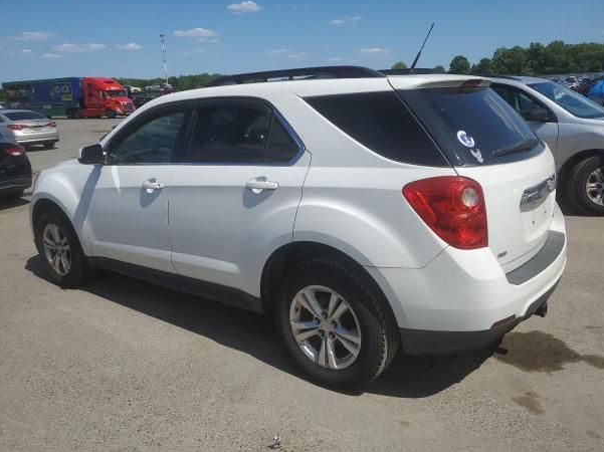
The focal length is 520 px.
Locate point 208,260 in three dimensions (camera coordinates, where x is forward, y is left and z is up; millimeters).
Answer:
(3482, 622, -231)

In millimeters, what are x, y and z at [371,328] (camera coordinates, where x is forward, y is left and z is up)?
(2741, -365, -541)

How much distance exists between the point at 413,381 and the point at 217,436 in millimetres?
1206

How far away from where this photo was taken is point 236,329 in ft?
13.0

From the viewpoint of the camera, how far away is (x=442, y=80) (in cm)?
279

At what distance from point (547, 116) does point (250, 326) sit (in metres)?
5.15

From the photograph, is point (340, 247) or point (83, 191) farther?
point (83, 191)

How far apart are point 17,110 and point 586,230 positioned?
67.7 feet

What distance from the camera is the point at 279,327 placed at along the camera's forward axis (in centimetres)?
323

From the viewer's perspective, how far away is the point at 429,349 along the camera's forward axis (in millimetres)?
2661

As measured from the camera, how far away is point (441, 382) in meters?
3.12

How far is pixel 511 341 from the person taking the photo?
3.59 m

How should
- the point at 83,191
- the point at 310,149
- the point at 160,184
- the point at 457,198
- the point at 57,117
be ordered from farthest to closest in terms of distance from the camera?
the point at 57,117, the point at 83,191, the point at 160,184, the point at 310,149, the point at 457,198

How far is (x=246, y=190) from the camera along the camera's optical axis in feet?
10.4

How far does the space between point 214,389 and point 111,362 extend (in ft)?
2.81

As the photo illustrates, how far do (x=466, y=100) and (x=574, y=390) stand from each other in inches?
69.1

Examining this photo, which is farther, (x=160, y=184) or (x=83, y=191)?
(x=83, y=191)

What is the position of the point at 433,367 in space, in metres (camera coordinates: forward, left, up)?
(3.30, -0.83, -0.89)

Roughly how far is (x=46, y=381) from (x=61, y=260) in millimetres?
1801

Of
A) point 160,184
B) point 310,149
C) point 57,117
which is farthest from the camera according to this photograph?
point 57,117

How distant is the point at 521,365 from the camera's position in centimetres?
326

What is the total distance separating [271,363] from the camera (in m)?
3.42

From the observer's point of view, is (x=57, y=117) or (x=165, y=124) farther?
(x=57, y=117)
